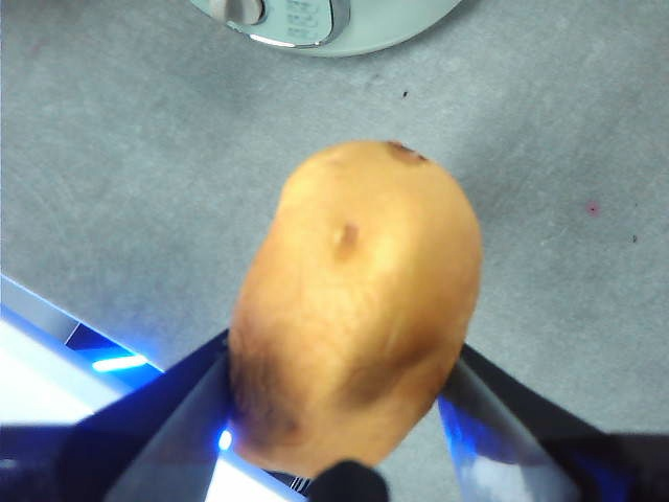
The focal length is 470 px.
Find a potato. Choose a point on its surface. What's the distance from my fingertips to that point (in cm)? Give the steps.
Where the fingertips would meet: at (342, 340), depth ≈ 13.4 cm
Potato: at (355, 303), depth ≈ 8.3 cm
Forward = object depth − fingertip depth = 8.3 − 13.4 = -5.1 cm
Right of the fingertips ≈ 0.2 cm
Down from the fingertips ≈ -1.6 cm
Distance = √(forward² + right² + down²) = √((-5.1)² + 0.2² + (-1.6)²) = 5.3 cm
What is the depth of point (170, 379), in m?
0.097
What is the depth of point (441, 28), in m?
0.349
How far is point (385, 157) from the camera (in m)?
0.096
